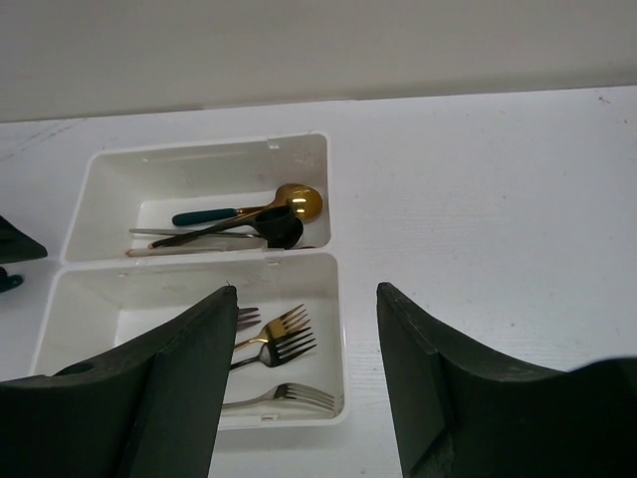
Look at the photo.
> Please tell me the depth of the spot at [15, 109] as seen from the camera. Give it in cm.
About 58.2 cm from the camera.
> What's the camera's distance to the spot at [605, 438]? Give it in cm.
Somewhere near 3.4 cm.
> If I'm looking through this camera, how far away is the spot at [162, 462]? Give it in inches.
Roughly 3.1 in.
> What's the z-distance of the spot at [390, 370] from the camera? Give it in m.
It's about 0.120 m away.
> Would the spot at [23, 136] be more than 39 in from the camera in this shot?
no
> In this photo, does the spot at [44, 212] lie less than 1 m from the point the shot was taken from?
yes
